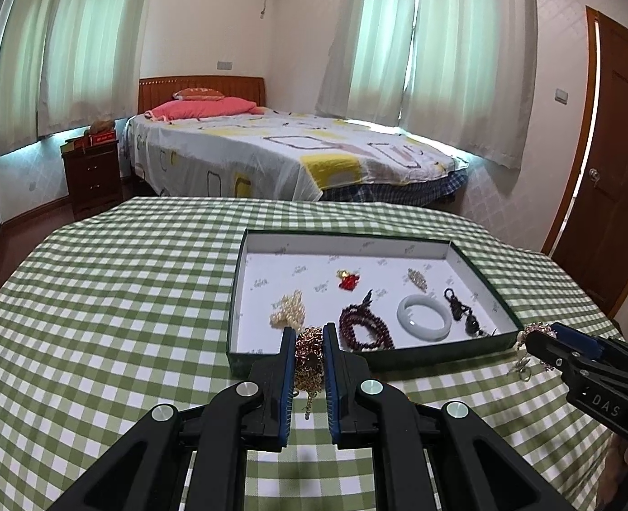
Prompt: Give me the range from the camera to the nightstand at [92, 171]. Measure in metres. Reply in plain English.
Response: The nightstand at [92, 171] sits 1.475 metres from the camera.

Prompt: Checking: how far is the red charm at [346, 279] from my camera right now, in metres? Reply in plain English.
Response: Relative to the camera, the red charm at [346, 279] sits at a depth of 0.346 metres.

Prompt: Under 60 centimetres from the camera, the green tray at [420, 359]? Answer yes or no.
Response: Yes

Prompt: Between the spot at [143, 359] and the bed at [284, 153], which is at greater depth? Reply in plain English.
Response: Of the spot at [143, 359] and the bed at [284, 153], the one farther from the camera is the bed at [284, 153].

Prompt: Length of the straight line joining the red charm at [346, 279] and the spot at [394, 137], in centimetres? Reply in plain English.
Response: The distance from the red charm at [346, 279] to the spot at [394, 137] is 150.8 centimetres.

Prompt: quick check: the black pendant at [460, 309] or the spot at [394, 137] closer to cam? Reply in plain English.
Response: Of the black pendant at [460, 309] and the spot at [394, 137], nearest the camera position is the black pendant at [460, 309].

